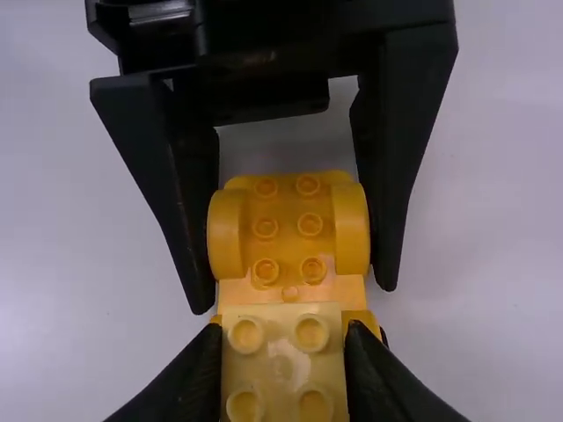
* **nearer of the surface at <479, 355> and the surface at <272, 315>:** The surface at <272, 315>.
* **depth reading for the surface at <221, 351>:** 0.090 m.
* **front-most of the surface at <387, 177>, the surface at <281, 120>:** The surface at <387, 177>.
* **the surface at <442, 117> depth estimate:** 0.162 m.
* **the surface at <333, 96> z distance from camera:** 0.172 m.
